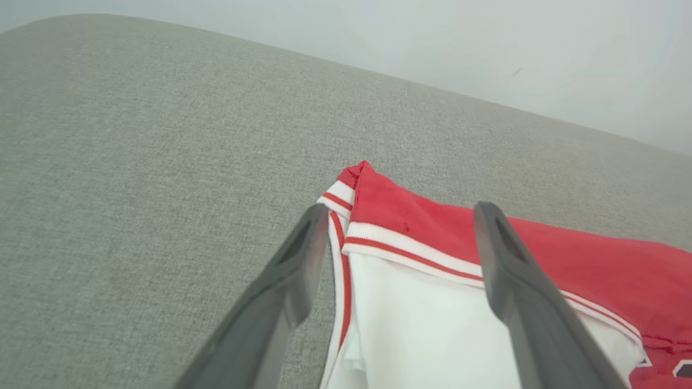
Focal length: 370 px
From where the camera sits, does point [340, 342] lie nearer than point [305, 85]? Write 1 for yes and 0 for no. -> 1
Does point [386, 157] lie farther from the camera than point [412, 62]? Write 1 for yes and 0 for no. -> 0
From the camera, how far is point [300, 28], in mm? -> 555
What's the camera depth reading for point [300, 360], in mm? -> 165
